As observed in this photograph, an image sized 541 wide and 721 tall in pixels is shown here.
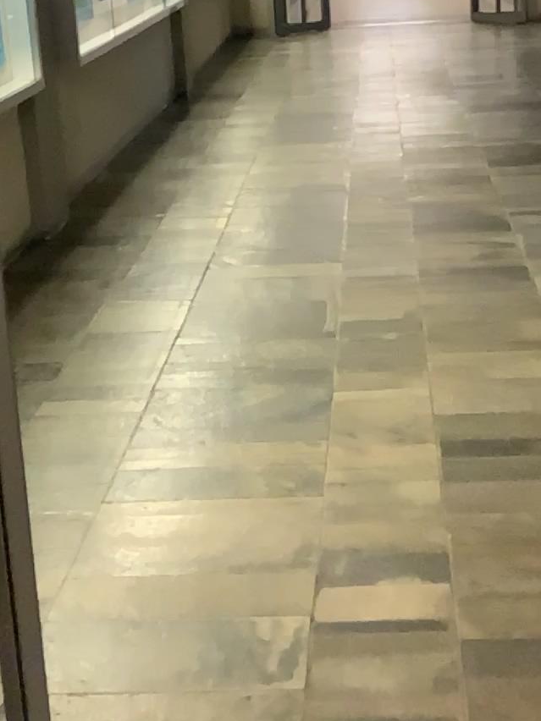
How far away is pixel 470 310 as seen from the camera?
4803 mm

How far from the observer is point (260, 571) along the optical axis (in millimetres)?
3143

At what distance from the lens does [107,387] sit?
4.34m

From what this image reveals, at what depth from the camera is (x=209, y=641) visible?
113 inches

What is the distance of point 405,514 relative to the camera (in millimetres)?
3362
